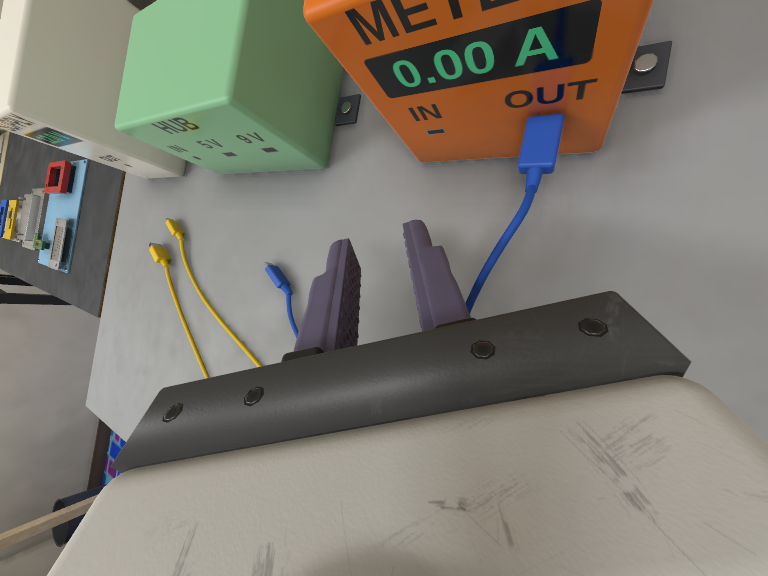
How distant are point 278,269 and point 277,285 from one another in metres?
0.020

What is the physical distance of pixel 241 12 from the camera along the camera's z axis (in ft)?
0.576

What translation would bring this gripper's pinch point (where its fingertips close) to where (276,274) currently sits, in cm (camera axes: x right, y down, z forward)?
(-9.4, 0.9, 11.0)

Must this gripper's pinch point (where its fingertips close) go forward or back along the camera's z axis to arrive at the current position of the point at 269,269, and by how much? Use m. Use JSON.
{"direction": "forward", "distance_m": 0.113}

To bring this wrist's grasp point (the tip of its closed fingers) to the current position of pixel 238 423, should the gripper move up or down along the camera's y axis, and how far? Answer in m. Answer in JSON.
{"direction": "down", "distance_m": 0.049}

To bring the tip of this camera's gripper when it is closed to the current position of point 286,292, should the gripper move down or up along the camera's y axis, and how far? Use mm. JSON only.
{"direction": "down", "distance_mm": 25}

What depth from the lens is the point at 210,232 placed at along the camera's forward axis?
1.094 ft

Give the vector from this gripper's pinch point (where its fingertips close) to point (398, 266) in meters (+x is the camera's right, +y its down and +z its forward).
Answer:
(0.012, 0.005, 0.066)

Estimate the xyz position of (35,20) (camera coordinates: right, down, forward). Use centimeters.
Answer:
(-29.6, -22.7, 25.1)

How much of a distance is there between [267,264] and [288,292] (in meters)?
0.037

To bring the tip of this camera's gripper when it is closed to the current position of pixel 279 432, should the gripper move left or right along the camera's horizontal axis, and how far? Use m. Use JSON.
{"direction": "left", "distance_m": 0.018}

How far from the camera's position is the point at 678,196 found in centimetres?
14.7

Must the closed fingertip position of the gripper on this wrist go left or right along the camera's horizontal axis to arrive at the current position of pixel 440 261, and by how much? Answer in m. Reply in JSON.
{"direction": "right", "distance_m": 0.022}

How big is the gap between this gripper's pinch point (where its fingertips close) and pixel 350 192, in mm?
113

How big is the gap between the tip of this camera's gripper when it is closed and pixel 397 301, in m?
0.072

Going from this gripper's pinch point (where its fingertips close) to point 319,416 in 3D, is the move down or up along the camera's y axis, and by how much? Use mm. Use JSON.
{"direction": "down", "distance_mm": 46}

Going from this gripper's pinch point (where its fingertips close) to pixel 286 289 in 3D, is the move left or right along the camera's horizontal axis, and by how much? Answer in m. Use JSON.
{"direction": "left", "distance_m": 0.083}

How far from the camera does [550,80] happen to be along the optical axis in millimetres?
118

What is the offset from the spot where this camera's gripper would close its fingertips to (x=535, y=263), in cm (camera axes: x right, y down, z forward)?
(9.1, 0.6, 2.3)
